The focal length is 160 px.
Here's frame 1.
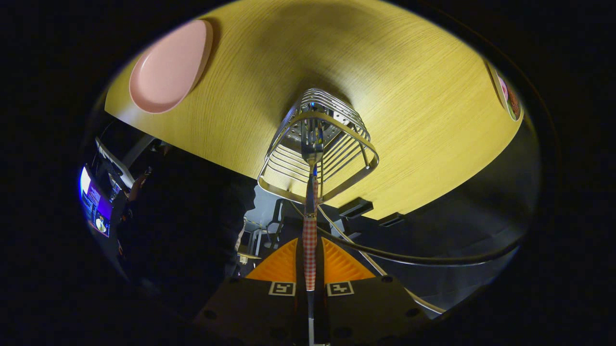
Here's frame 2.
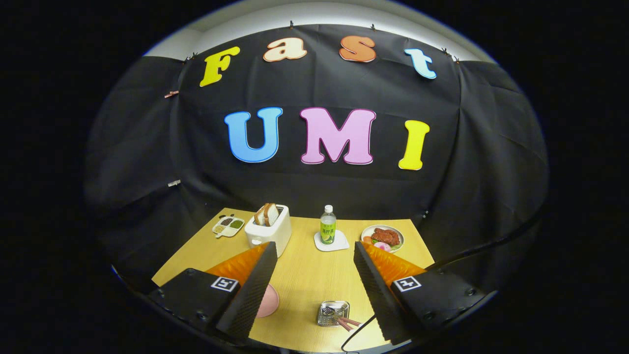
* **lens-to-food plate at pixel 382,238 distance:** 62 cm
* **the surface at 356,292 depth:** 40 cm
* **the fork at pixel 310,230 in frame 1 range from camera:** 13 cm
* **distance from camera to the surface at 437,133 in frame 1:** 18 cm
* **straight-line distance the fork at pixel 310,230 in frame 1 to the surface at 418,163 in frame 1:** 24 cm
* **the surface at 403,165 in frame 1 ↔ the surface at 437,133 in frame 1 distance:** 9 cm
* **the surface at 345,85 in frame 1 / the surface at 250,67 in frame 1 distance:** 11 cm
